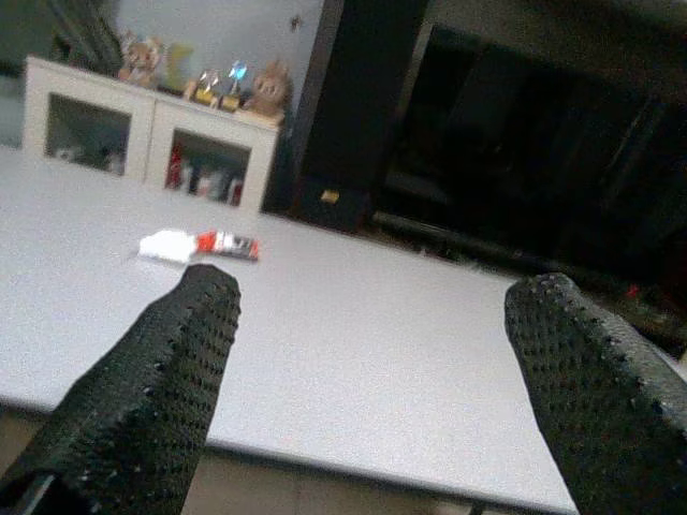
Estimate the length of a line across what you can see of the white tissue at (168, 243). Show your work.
Real size ≈ 4.2 cm
Edge pixels: (165, 260), (171, 229)
Size in the image = √((171 - 165)² + (260 - 229)²) = 32 px
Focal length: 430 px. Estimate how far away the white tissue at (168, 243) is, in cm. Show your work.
Distance = focal length · real size / size in the image = 430 · 4.2 / 32 = 56.4 cm
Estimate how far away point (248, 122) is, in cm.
124.6
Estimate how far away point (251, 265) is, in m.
0.621
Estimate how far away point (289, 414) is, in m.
0.339
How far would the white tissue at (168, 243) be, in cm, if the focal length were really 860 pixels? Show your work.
Distance = focal length · real size / size in the image = 860 · 4.2 / 32 = 112.9 cm
